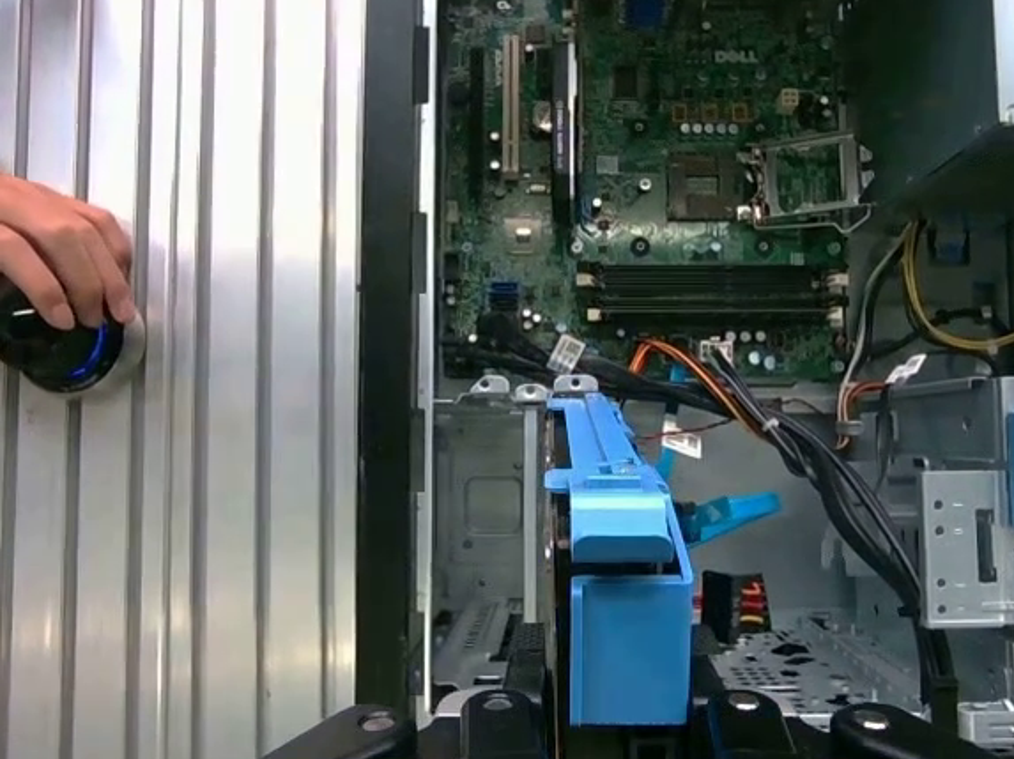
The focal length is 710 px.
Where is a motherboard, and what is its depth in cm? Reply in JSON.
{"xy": [650, 153], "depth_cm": 43.1}
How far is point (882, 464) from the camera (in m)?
0.348
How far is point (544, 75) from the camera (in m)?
0.426
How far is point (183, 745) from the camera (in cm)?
42.2
